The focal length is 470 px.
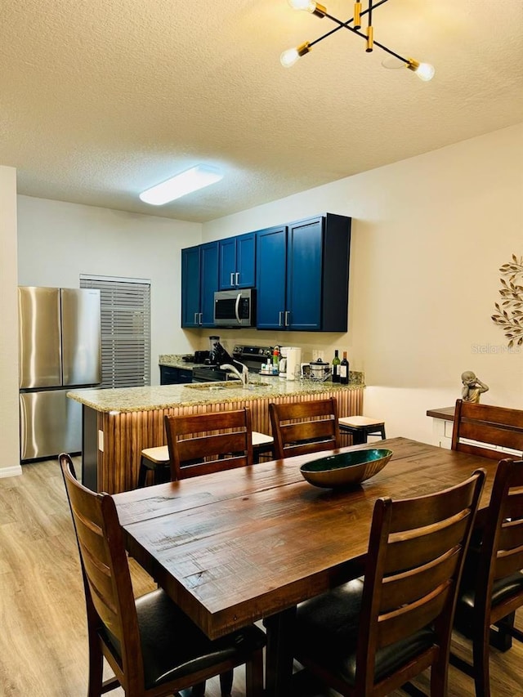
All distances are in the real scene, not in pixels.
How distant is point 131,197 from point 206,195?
0.81 metres

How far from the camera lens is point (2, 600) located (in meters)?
2.33

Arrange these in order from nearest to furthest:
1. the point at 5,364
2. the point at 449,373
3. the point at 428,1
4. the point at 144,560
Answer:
the point at 144,560 → the point at 428,1 → the point at 449,373 → the point at 5,364

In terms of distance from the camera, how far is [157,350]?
20.0 ft

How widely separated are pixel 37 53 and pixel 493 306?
3.06 metres

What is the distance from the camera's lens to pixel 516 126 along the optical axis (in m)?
3.02

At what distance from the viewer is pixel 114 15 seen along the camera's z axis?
2023 mm

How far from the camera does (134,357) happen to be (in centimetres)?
590

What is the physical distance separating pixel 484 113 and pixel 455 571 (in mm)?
2727

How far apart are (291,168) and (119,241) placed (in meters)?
2.59

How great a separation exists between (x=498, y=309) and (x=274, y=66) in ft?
6.79

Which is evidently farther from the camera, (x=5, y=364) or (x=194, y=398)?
(x=5, y=364)

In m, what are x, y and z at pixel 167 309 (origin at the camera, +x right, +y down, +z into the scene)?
(-1.23, -0.52, 6.14)

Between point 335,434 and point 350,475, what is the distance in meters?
0.85

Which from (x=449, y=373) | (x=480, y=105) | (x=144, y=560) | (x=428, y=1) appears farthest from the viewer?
(x=449, y=373)

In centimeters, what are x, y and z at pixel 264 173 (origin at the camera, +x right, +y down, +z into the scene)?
(3, -154, 411)

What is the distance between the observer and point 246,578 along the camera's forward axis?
1144 millimetres

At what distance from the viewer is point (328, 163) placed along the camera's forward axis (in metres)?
3.83

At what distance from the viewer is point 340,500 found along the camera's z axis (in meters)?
1.68

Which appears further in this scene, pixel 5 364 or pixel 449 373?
pixel 5 364

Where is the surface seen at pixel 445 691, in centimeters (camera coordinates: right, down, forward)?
(54, 100, 136)

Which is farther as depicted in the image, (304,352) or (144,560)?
(304,352)

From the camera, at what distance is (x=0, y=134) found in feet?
10.9
